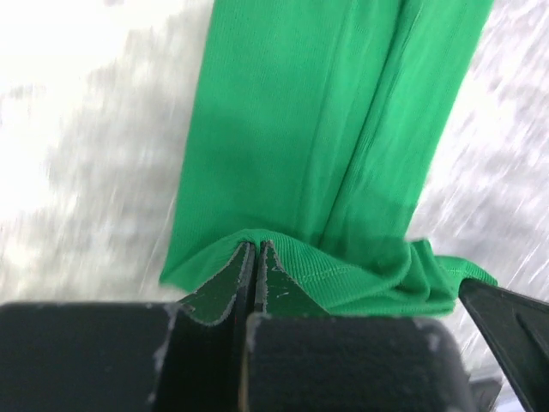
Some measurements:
Prompt: is the spot at 507,308 further away than 5 inches from cam
Options: Yes | No
Response: Yes

Prompt: I'd like to know the distance between the spot at 202,230 and the spot at 122,66.
Options: 8.5 inches | 3.9 inches | 1.8 inches
Response: 3.9 inches

Prompt: Give the depth of the spot at 528,343 relative to the camera.
Options: 3.5 inches | 7.5 inches
Response: 7.5 inches

Prompt: Could you estimate how far the spot at 202,230 is from the camera?
Options: 4.0 inches | 8.1 inches
Response: 8.1 inches

